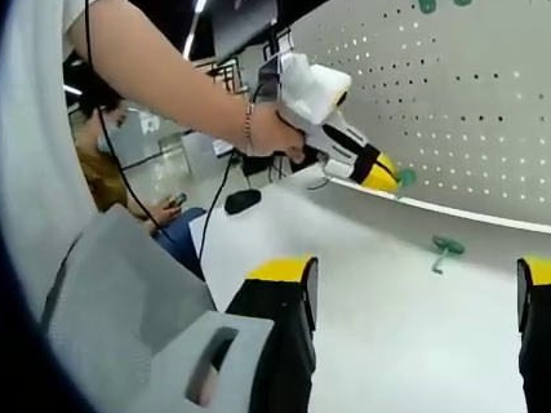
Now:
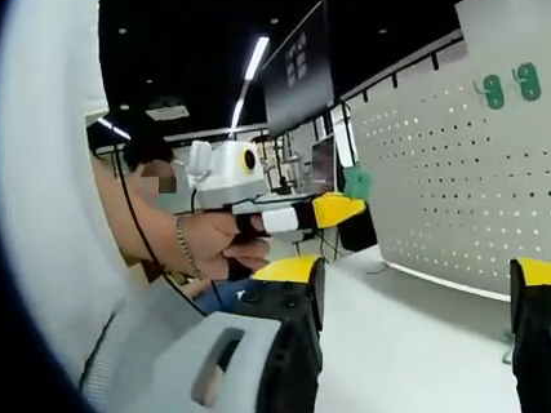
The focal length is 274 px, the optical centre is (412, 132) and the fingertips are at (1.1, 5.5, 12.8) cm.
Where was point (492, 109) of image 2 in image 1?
[424, 13]
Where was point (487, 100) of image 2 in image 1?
[419, 4]
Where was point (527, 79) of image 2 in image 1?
out of view
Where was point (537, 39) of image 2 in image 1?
out of view
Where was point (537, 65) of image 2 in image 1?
out of view
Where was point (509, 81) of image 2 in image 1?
out of view
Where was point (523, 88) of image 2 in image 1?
out of view
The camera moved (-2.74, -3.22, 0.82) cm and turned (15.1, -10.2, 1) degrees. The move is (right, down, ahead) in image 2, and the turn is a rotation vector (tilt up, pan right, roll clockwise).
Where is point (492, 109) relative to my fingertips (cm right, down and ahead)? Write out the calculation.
Match in image 1: (424, 13)
Lens distortion: too large to triangulate
Depth ≈ 34.4 cm
Right of the camera ≈ 10.3 cm
Down from the camera ≈ -3.1 cm
From the fingertips = (right, down, depth) - fingertips = (10.3, -3.1, 34.4) - (1.1, 5.5, 12.8) = (9.2, -8.6, 21.6) cm
Between the fingers? no
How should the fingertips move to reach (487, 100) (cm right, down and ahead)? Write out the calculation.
Match in image 1: (419, 4)
Lens distortion: too large to triangulate
Depth ≈ 34.8 cm
Right of the camera ≈ 9.7 cm
Down from the camera ≈ -4.3 cm
From the fingertips = (right, down, depth) - fingertips = (9.7, -4.3, 34.8) - (1.1, 5.5, 12.8) = (8.6, -9.8, 22.0) cm
Between the fingers? no
